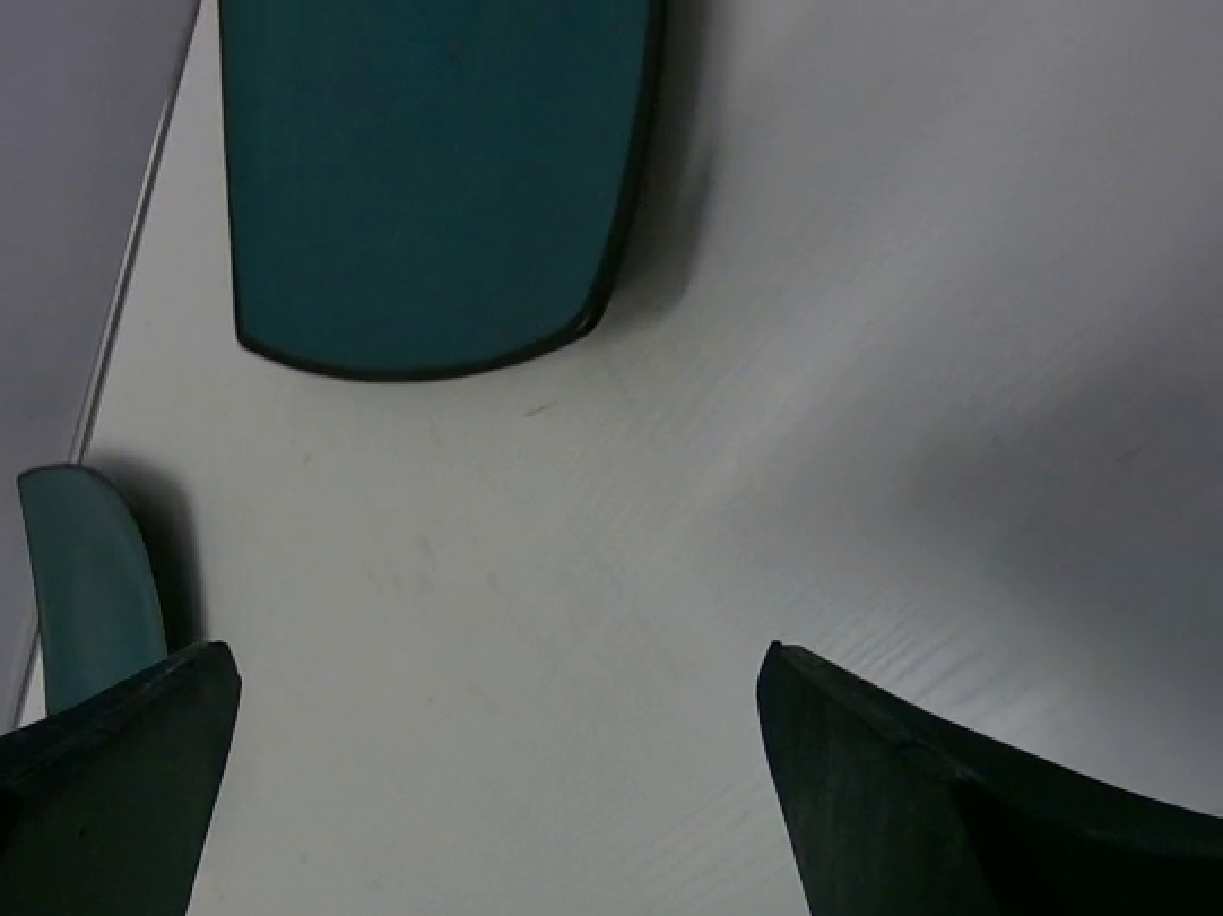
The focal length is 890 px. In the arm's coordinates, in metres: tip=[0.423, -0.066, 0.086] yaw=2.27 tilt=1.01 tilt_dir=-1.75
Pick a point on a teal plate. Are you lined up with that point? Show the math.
Teal plate: pixel (435, 184)
Spot straight below the gripper: (746, 592)
Offset right in the picture ≈ -0.080 m
Offset up in the picture ≈ 0.100 m
Picture right, in the arm's axes = (cos(yaw), sin(yaw)) = (cos(2.27), sin(2.27)) = (-0.644, 0.765)
Picture up, in the arm's axes = (-sin(yaw), cos(yaw)) = (-0.765, -0.644)
Move = offset right × picture right + offset up × picture up = -0.080 × (-0.644, 0.765) + 0.100 × (-0.765, -0.644) = (-0.025, -0.126) m
Target = tip + move = (0.423, -0.066) + (-0.025, -0.126) = (0.398, -0.192) m
Distance to move = √((-0.025)² + (-0.126)²) = 0.128 m
Lined up (within 0.02 m)? 0.128 ≥ 0.02, so no
